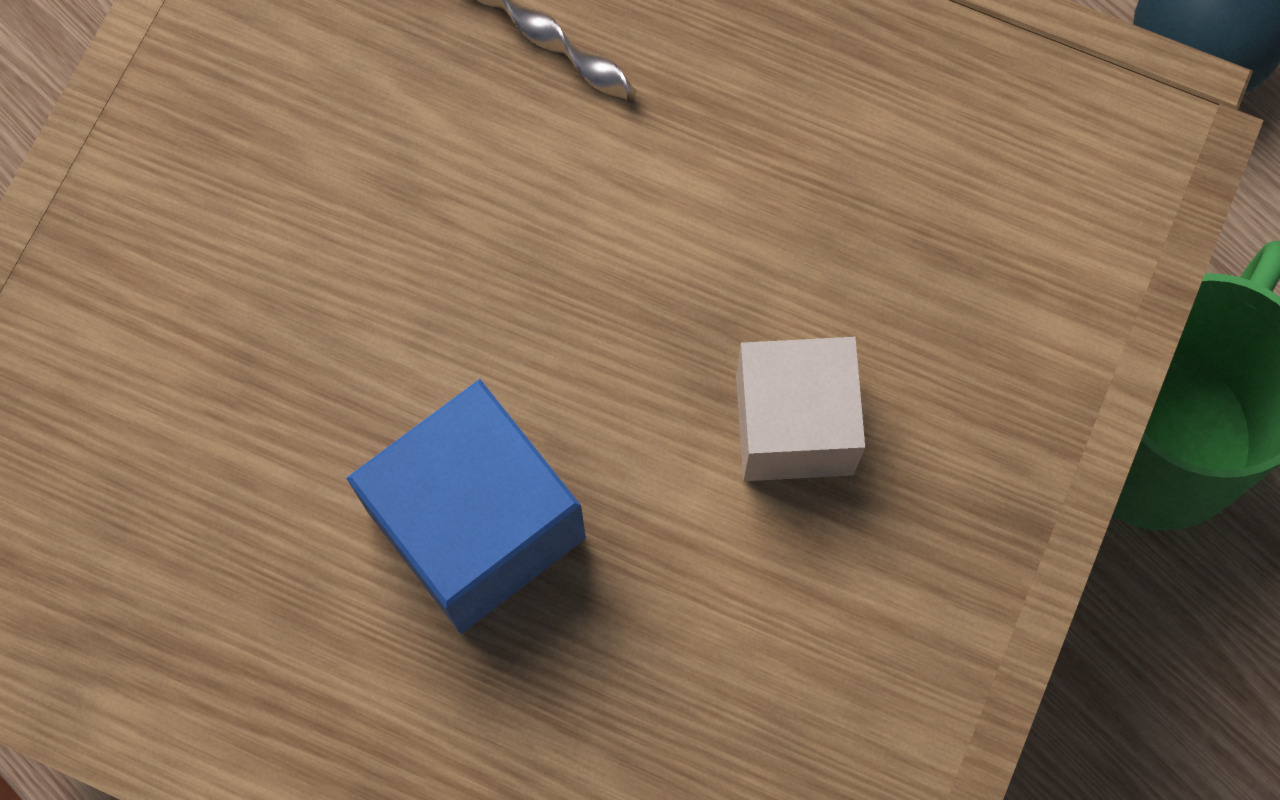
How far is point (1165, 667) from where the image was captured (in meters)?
0.80

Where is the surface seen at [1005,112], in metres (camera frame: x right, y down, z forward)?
(0.106, -0.083, 0.564)

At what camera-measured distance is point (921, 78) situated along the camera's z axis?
22.33 inches

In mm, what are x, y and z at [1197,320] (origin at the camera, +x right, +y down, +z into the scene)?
(228, -33, 796)

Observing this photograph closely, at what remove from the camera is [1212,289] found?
761mm

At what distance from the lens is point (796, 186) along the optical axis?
0.56 meters

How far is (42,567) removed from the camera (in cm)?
52.8

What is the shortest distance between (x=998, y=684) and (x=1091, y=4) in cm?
46.4

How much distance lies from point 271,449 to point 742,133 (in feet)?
0.53

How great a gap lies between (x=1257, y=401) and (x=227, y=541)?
0.47 meters

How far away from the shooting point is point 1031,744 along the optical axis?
0.80 m

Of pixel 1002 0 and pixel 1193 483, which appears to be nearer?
pixel 1002 0

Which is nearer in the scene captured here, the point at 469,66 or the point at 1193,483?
the point at 469,66

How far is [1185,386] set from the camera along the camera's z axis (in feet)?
2.73

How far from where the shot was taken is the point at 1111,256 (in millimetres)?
552

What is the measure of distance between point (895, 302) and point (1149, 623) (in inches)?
12.56

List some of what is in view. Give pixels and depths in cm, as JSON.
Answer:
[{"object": "block", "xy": [470, 505], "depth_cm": 48.9}]

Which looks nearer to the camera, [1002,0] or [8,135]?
[1002,0]
